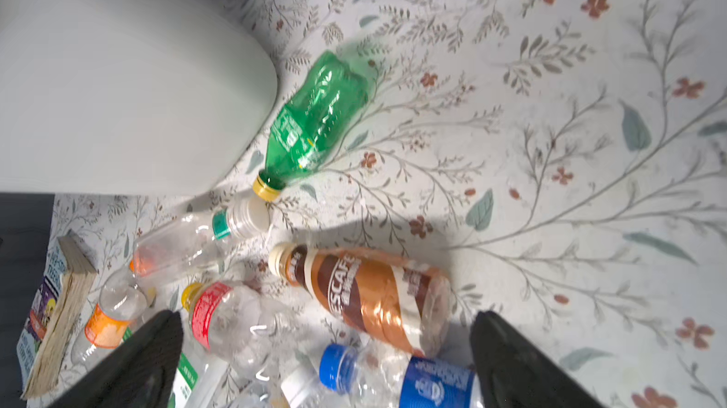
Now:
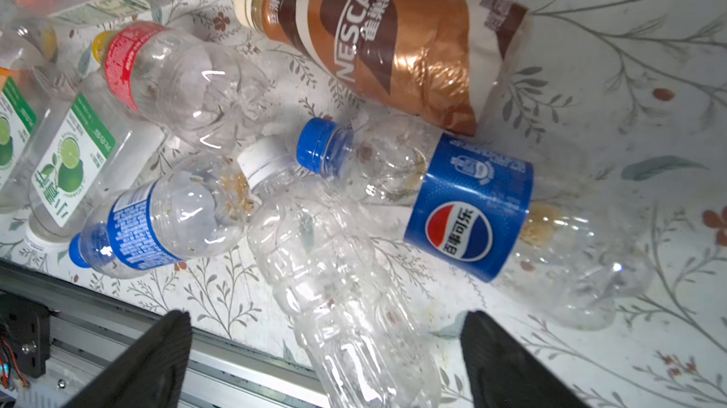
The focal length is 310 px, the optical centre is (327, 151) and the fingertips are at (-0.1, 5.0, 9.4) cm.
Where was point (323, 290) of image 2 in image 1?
out of view
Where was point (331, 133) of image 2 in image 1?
[341, 356]
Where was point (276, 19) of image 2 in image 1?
[294, 276]
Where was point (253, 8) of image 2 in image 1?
[280, 264]
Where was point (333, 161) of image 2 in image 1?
[344, 381]
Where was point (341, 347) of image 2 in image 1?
out of view
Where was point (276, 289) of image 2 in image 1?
out of view
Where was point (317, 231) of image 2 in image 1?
out of view
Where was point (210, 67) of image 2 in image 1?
[256, 322]
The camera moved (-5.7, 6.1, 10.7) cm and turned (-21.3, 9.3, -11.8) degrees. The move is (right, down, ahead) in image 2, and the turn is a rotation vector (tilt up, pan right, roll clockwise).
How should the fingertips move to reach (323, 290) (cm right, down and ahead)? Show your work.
Same point in image 1: out of view, so can't triangulate
Estimated depth ≈ 15.8 cm
Right of the camera ≈ -0.2 cm
Down from the camera ≈ 6.7 cm
Offset = (right, down, depth) − fingertips = (-0.2, 6.7, 15.8) − (-0.1, 5.0, 9.4) = (-0.1, 1.7, 6.4) cm
Would the fingertips close on that exact spot? no
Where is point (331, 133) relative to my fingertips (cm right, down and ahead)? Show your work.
Same point in image 1: (341, 356)
Lens distortion: small, but non-square pixels can throw off triangulation
Estimated depth ≈ 17.3 cm
Right of the camera = (x − centre x) × depth ÷ focal length = (331 − 327) × 17.3 ÷ 310 = 0.2 cm
Down from the camera = (y − centre y) × depth ÷ focal length = (133 − 151) × 17.3 ÷ 310 = -1.0 cm
Offset = (right, down, depth) − fingertips = (0.2, -1.0, 17.3) − (-0.1, 5.0, 9.4) = (0.3, -6.0, 7.9) cm
Would the fingertips close on that exact spot? no
